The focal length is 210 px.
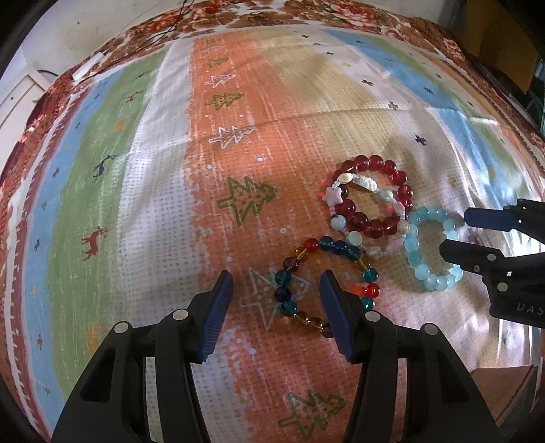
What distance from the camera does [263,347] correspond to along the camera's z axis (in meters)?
0.10

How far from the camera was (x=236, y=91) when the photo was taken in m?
0.20

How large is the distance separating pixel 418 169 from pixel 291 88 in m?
0.16

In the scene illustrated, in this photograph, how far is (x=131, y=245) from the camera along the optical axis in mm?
126

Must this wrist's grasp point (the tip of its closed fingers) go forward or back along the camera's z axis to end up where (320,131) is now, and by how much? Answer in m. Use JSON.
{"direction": "forward", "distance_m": 0.042}

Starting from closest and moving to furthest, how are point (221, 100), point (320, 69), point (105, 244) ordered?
point (105, 244), point (221, 100), point (320, 69)

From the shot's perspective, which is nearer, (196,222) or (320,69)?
(196,222)

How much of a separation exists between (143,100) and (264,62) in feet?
0.60

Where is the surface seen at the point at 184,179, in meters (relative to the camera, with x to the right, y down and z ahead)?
(-0.072, -0.036, 0.151)

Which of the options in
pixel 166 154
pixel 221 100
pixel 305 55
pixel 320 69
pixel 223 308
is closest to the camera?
pixel 223 308

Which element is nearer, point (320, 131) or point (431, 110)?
point (320, 131)

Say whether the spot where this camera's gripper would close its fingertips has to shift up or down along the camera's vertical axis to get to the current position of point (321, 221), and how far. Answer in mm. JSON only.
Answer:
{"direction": "up", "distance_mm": 37}

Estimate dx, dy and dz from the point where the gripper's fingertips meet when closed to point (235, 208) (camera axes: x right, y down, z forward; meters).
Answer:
(-0.027, -0.046, 0.010)

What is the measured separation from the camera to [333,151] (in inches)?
6.43

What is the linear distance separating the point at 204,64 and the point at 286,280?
33.8 centimetres

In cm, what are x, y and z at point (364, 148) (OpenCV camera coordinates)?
(7.8, -6.8, 16.5)

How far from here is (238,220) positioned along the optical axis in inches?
5.41

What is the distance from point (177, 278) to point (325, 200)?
0.364 ft

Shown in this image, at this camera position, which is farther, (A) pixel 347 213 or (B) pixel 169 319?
(A) pixel 347 213

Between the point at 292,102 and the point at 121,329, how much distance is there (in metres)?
0.23

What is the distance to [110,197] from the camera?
0.472 ft

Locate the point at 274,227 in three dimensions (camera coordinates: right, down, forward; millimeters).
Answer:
(-1, 2, 136)

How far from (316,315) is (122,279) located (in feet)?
0.44

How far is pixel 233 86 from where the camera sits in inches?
8.28

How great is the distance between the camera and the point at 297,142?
16.7 cm

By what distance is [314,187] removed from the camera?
149 mm

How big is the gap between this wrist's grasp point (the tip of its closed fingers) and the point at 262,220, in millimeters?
39
